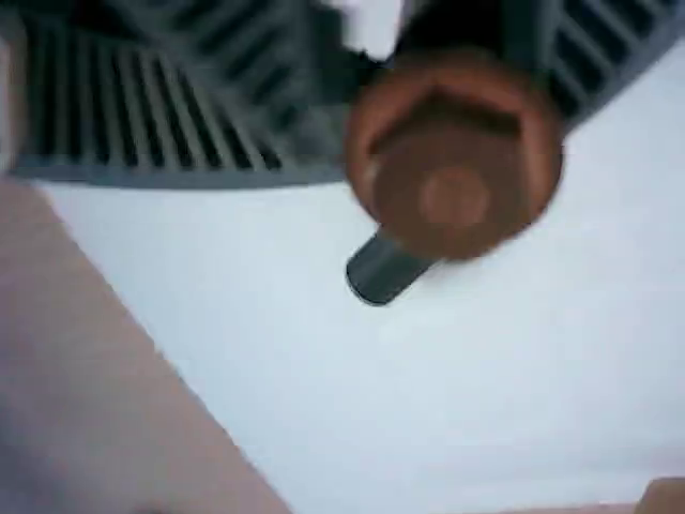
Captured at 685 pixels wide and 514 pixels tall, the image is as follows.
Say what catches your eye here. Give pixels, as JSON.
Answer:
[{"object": "copper bolt", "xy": [455, 172]}]

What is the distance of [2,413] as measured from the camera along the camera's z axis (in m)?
0.168
